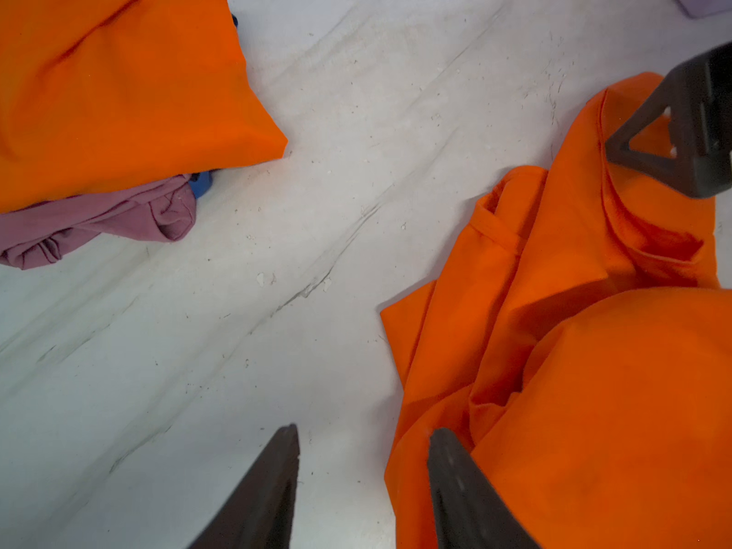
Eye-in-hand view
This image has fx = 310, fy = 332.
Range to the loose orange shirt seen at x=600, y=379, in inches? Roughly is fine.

The loose orange shirt seen at x=600, y=379 sits about 6 inches away.

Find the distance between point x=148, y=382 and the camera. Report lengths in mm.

I'd estimate 236 millimeters.

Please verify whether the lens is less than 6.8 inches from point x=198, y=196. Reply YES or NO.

NO

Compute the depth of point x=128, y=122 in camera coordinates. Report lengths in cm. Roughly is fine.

The depth is 21 centimeters.

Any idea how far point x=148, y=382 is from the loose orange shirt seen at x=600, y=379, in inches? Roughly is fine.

Straight line: 12 inches.

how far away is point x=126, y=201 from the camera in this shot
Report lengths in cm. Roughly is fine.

It's 25 centimeters away.

